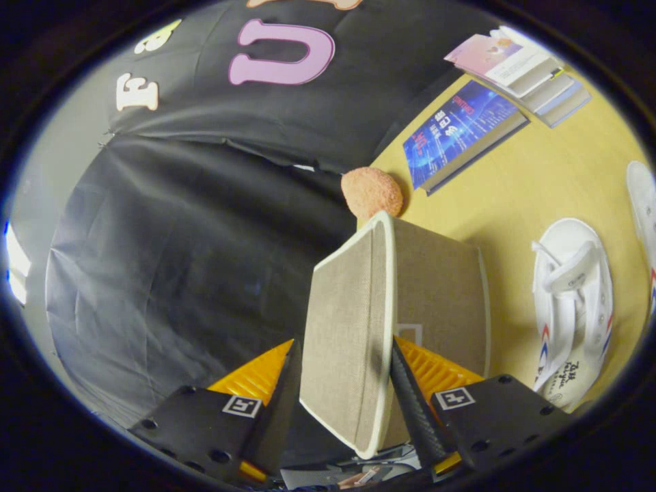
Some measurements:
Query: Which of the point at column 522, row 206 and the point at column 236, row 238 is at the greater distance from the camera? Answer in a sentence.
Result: Out of the point at column 522, row 206 and the point at column 236, row 238, the one further from the camera is the point at column 236, row 238.
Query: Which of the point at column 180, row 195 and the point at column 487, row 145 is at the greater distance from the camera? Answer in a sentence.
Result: Out of the point at column 180, row 195 and the point at column 487, row 145, the one further from the camera is the point at column 180, row 195.
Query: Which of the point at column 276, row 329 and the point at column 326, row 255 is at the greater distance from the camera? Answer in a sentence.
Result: Out of the point at column 276, row 329 and the point at column 326, row 255, the one further from the camera is the point at column 326, row 255.
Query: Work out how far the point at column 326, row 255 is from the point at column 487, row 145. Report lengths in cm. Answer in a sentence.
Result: The point at column 326, row 255 and the point at column 487, row 145 sit about 60.7 centimeters from each other.
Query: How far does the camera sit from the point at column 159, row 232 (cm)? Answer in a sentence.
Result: From the viewpoint of this photo, the point at column 159, row 232 is 58.6 centimeters away.
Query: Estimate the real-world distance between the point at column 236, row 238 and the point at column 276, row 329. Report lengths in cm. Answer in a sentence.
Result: The point at column 276, row 329 lies at a distance from the point at column 236, row 238 of about 34.6 centimeters.
